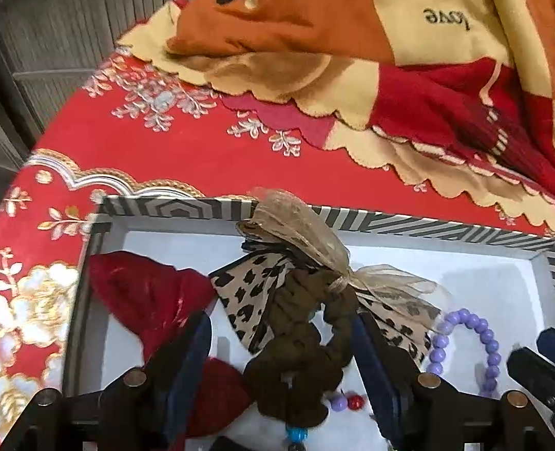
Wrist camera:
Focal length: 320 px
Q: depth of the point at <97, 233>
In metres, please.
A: 0.146 meters.
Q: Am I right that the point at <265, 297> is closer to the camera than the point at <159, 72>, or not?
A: Yes.
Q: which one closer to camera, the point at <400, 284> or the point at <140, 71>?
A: The point at <400, 284>.
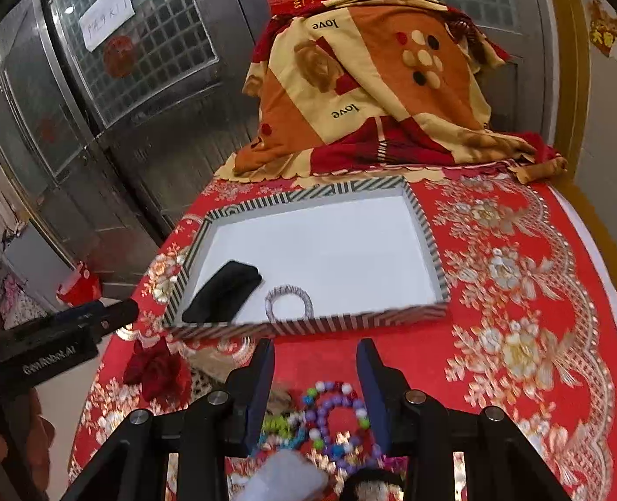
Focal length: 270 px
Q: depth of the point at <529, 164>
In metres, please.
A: 0.387 meters.
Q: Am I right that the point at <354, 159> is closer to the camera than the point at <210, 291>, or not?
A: No.
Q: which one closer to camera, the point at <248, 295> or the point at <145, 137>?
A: The point at <248, 295>.
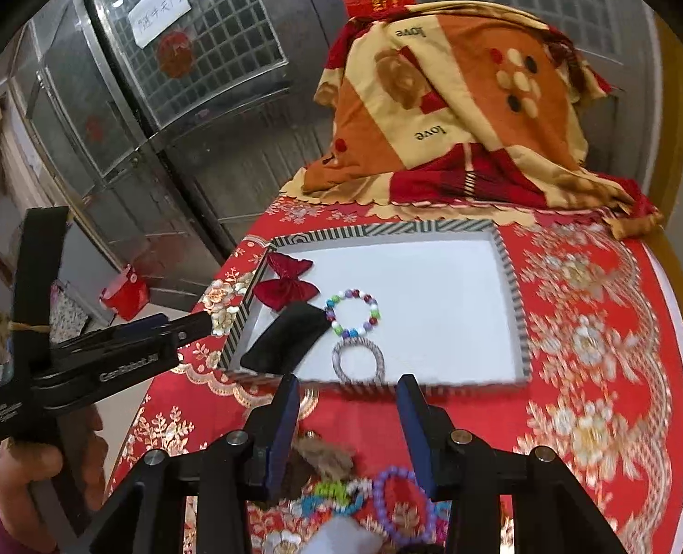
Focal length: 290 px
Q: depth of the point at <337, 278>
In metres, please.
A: 0.391 meters.
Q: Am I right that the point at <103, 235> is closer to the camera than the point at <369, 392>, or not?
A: No.
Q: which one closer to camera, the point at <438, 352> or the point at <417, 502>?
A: The point at <417, 502>.
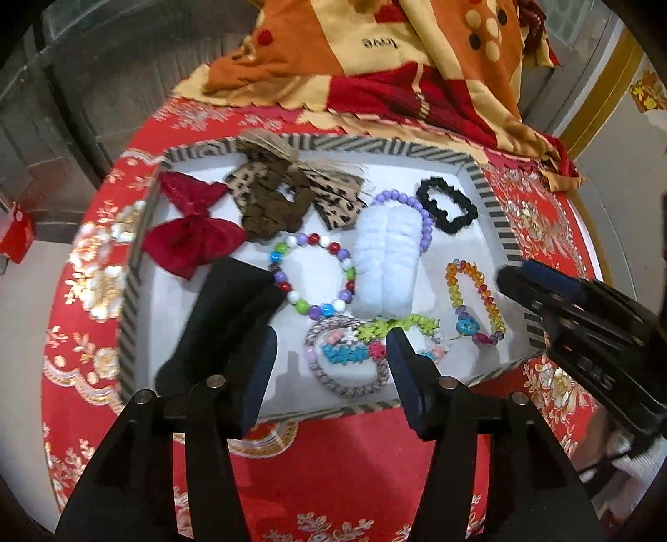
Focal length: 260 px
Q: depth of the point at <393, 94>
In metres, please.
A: 0.290 meters.
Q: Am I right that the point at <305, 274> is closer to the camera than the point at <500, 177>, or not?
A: Yes.
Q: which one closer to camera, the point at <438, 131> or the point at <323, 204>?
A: The point at <323, 204>.
